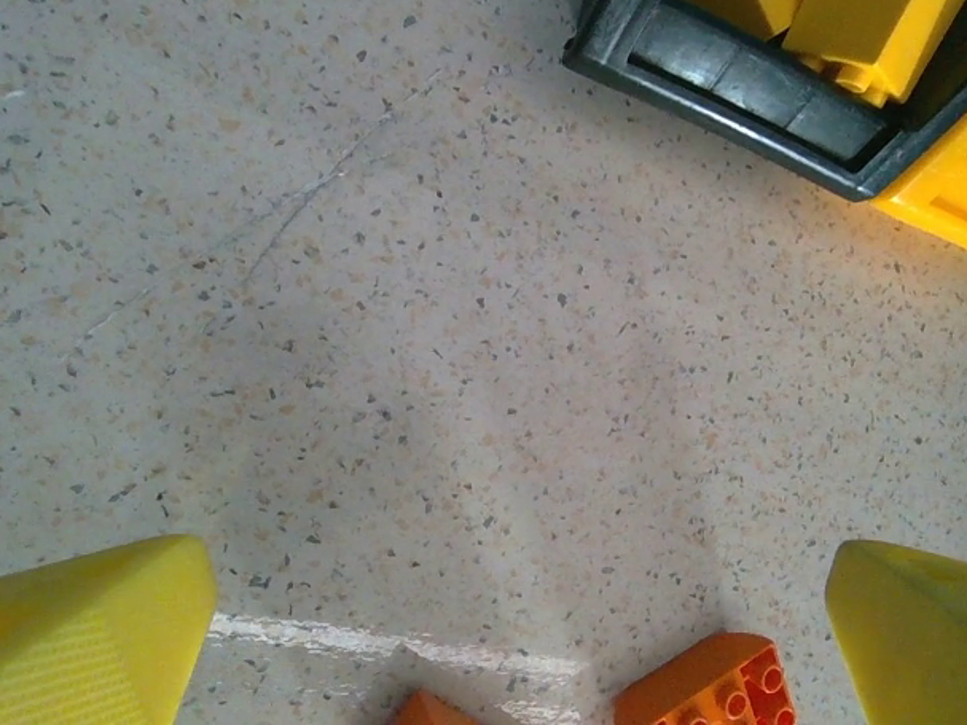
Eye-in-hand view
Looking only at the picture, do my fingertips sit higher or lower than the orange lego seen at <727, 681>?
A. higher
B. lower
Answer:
A.
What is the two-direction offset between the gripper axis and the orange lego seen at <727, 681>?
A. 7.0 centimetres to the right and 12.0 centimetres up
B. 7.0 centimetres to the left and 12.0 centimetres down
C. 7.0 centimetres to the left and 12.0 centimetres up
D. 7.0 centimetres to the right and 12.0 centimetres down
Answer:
D.
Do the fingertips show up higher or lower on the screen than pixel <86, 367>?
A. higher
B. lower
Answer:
B.
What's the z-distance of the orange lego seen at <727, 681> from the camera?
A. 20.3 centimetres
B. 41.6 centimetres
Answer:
A.
